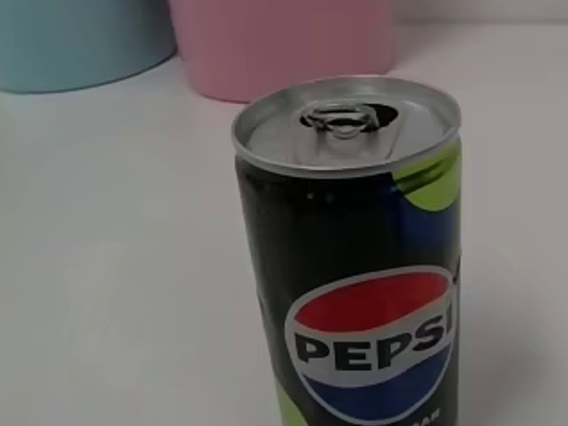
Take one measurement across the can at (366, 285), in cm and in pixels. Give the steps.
Real size ≈ 4.8 cm
Edge pixels: (258, 285), (457, 285)
Size in pixels = 457 - 258 = 199 px
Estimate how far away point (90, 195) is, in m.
0.364
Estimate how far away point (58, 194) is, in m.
0.369
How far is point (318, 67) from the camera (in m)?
0.441
